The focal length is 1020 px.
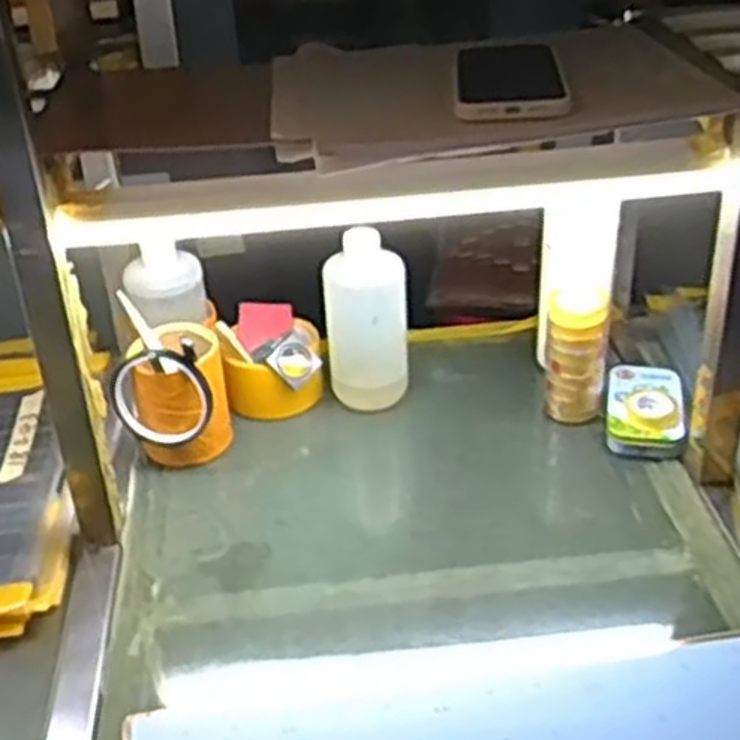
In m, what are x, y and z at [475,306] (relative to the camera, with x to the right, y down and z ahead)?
(0.110, -0.069, 1.104)

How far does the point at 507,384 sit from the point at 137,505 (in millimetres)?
387

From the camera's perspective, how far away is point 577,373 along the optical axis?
0.930 meters

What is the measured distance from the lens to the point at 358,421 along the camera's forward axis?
0.995 meters

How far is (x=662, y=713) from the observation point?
678 millimetres

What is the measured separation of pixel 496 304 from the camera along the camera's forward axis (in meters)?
1.091

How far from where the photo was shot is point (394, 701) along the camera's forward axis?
696 mm

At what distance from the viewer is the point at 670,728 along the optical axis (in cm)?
66.7

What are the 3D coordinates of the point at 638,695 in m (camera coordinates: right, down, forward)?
(0.174, 0.214, 0.691)

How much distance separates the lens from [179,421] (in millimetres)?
881

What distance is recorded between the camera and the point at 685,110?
0.767 meters

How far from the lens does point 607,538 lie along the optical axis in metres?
0.844

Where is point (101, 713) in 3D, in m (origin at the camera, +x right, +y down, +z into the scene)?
(-0.183, 0.233, 0.684)

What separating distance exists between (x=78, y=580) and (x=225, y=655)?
0.151 metres

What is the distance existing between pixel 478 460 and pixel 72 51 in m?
0.506

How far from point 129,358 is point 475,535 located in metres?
0.329
